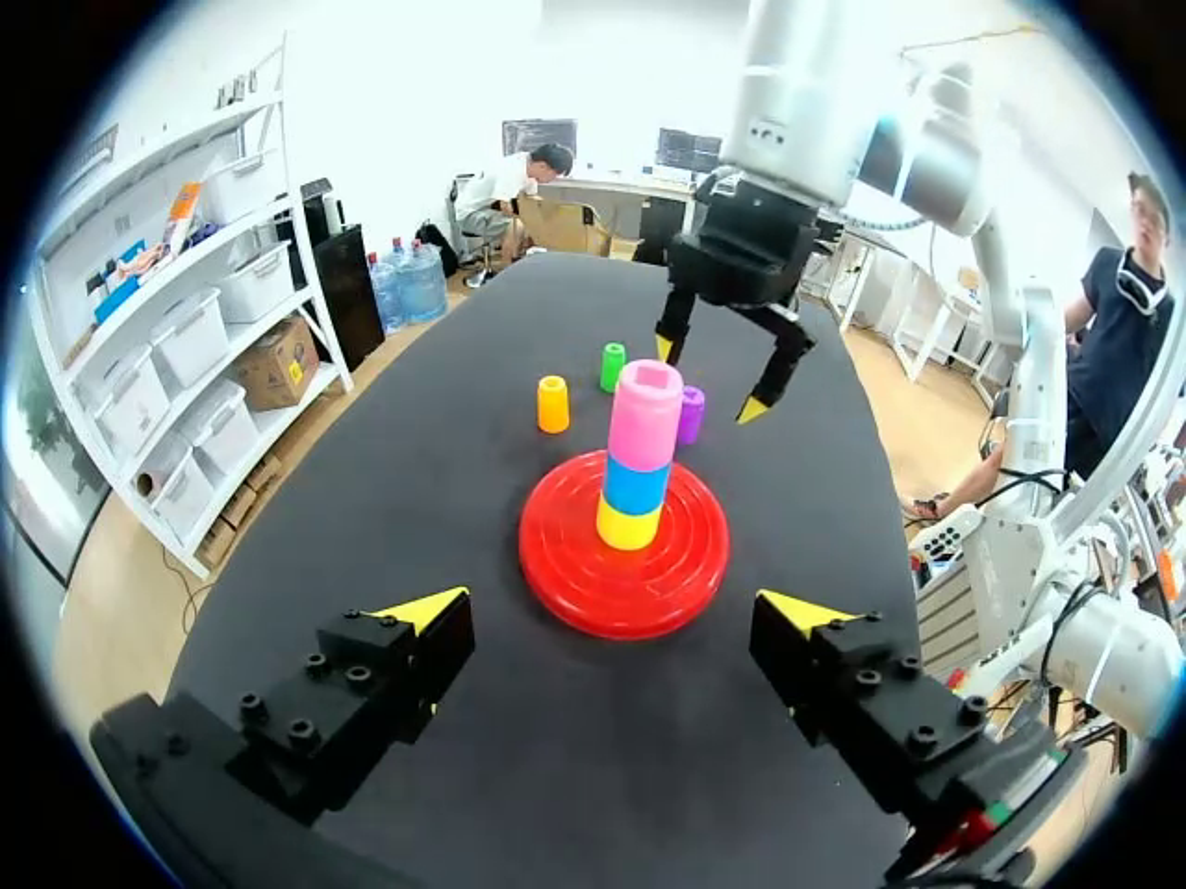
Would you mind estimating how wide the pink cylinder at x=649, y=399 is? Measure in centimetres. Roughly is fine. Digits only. 4
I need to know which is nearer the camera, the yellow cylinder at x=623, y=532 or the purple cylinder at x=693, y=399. yellow cylinder
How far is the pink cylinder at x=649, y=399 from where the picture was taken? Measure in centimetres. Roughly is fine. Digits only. 20
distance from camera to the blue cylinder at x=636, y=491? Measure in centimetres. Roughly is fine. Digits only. 24
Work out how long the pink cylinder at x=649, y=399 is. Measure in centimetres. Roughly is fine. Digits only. 6
